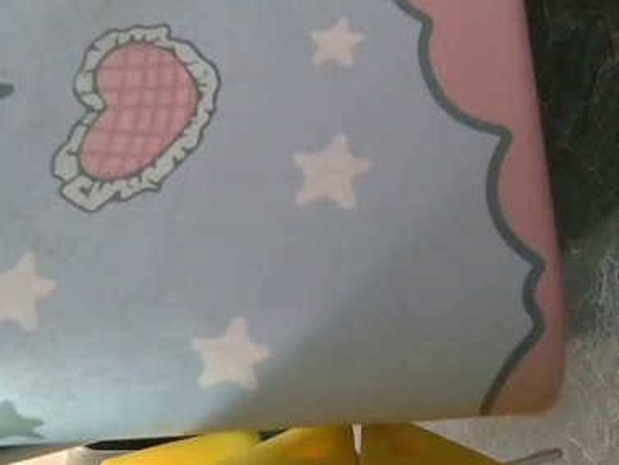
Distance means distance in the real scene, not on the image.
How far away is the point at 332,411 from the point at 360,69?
0.101ft

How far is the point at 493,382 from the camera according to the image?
0.180 ft

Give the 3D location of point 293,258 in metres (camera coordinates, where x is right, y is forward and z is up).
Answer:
(-0.001, 0.056, -0.002)

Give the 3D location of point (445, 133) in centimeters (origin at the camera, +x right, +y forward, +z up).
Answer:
(1.2, 5.6, 0.9)

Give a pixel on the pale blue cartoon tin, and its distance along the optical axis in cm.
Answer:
[191, 145], 5.8 cm

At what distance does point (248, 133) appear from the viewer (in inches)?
2.27

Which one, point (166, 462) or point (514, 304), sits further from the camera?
point (166, 462)

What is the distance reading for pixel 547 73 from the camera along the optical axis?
0.146 metres

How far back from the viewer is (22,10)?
6.1 centimetres

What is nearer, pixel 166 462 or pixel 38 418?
pixel 38 418

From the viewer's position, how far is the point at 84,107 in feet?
0.195

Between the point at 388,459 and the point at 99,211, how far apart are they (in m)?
0.045

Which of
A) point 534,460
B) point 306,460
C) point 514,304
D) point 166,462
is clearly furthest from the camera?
point 534,460

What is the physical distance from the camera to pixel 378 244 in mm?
55

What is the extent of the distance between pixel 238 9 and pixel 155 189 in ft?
0.060

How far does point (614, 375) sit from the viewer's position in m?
0.144

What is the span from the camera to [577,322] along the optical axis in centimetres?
15.6
